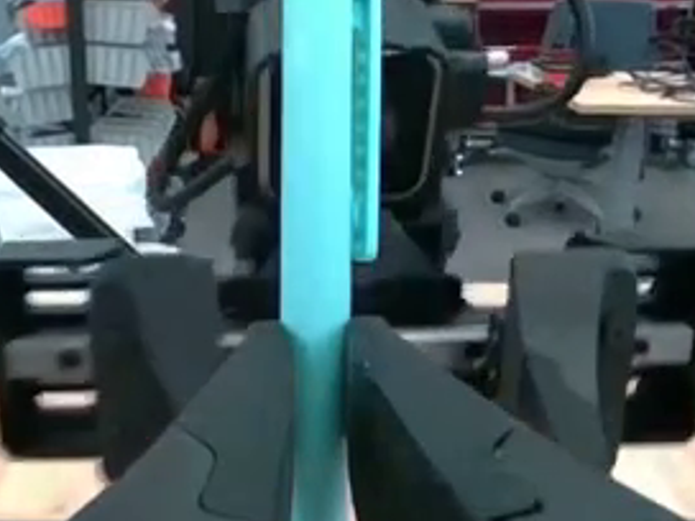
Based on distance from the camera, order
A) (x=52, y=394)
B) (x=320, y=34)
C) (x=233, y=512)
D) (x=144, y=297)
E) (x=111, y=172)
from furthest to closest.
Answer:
(x=111, y=172) → (x=52, y=394) → (x=144, y=297) → (x=320, y=34) → (x=233, y=512)

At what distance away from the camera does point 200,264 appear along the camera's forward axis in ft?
0.606

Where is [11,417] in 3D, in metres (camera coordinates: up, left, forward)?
(-0.040, 0.086, 0.203)

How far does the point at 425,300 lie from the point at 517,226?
3454 mm

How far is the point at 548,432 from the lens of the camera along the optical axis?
165mm

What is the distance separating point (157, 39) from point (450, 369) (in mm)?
2517

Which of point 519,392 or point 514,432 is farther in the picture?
point 519,392

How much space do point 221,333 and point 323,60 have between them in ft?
0.310

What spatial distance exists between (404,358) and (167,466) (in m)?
0.036

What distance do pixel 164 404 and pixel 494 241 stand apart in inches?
129.17

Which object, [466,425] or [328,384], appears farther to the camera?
[328,384]

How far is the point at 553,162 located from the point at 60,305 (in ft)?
10.821

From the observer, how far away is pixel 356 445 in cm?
9.3

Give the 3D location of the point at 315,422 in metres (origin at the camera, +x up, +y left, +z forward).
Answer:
(-0.019, 0.004, 0.100)

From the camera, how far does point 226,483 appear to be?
6.4cm

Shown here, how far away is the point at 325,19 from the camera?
0.101m

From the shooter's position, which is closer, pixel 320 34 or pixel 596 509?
pixel 596 509

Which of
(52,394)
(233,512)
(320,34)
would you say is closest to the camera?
(233,512)

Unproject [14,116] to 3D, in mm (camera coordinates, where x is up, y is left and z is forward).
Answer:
(454, 1053, 2474)

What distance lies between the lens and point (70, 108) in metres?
2.464

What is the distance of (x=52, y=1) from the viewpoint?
2.344 m

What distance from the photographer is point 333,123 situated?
3.98 inches

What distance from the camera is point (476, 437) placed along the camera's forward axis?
0.075 m
